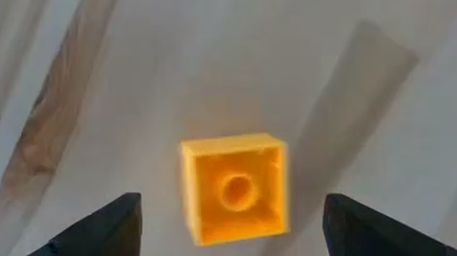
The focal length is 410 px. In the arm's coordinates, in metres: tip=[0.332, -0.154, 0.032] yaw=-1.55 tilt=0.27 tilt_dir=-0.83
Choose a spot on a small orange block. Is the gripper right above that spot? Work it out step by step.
Small orange block: at (232, 165)
Where the gripper would land: (218, 189)
Error right in the picture ~ 0.005 m
Error up in the picture ~ 0.008 m
Picture right, in the arm's axes = (cos(yaw), sin(yaw)) = (cos(-1.55), sin(-1.55)) = (0.021, -1.000)
Picture up, in the arm's axes = (-sin(yaw), cos(yaw)) = (1.000, 0.021)
Move = error right * picture right + error up * picture up = 0.005 * (0.021, -1.000) + 0.008 * (1.000, 0.021) = (0.008, -0.005) m
New position = tip + move = (0.332, -0.154) + (0.008, -0.005) = (0.340, -0.159) m
Length of the move = sqrt(0.008**2 + (-0.005)**2) = 0.009 m
Lined up (within 0.02 m)? 0.009 < 0.02, so yes
